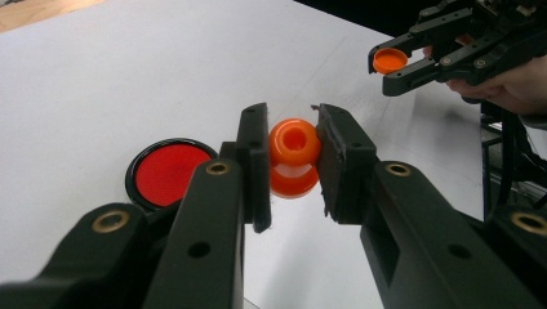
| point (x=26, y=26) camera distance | 0.305 m |
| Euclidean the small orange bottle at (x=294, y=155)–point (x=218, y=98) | 0.198 m |
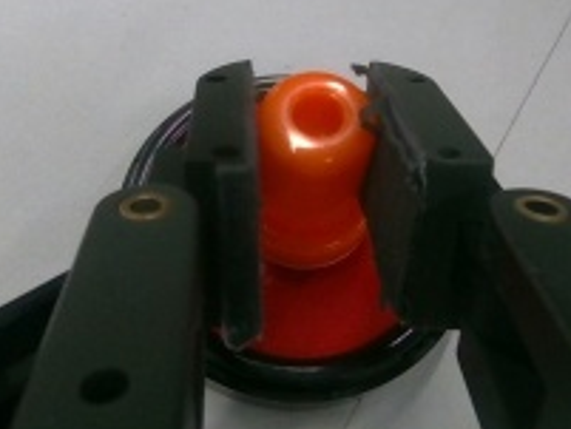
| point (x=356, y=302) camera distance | 0.105 m |
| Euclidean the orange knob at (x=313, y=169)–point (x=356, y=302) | 0.024 m |
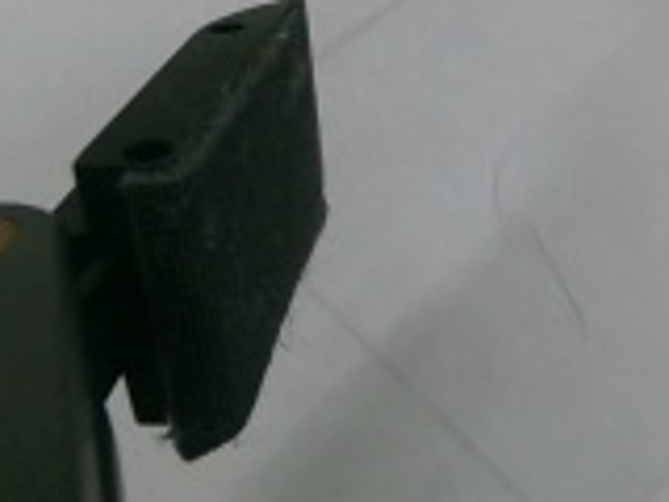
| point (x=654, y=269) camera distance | 0.143 m |
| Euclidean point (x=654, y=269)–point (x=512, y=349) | 0.028 m |
